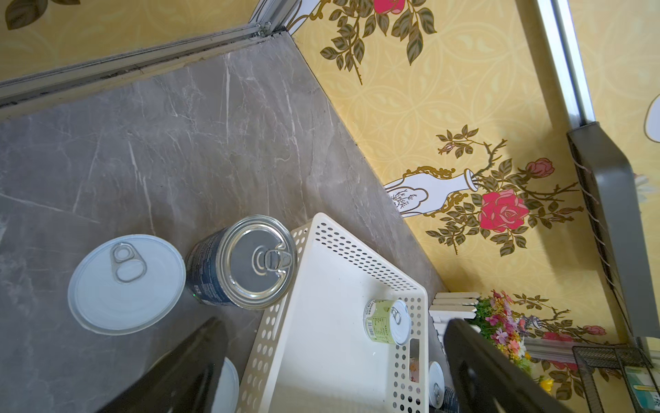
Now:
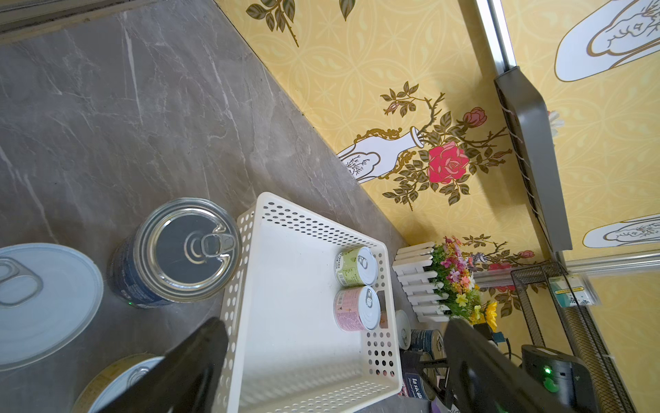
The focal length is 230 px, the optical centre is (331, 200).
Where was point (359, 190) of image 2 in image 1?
[401, 224]
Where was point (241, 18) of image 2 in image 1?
[314, 58]
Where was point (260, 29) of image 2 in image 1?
[330, 68]
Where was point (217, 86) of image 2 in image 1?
[288, 115]
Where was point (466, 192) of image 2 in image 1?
[522, 245]
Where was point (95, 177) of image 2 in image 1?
[188, 184]
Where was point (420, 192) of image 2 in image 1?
[468, 236]
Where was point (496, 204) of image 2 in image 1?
[558, 264]
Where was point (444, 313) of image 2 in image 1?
hidden
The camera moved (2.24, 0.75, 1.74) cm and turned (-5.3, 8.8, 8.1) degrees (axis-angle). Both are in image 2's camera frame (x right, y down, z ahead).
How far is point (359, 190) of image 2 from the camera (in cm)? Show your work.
Match in image 1: (401, 224)
Lens distortion: small
With the camera's turn undone = (401, 224) rotated by (5.3, -8.8, -8.1) degrees = (365, 195)
Disparity in x = 365 − 359 = 6 px, too small to triangulate
Depth ≈ 67.9 cm
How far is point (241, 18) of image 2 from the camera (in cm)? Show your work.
Match in image 1: (314, 58)
Lens distortion: small, but non-square pixels can throw off triangulation
Depth ≈ 48.3 cm
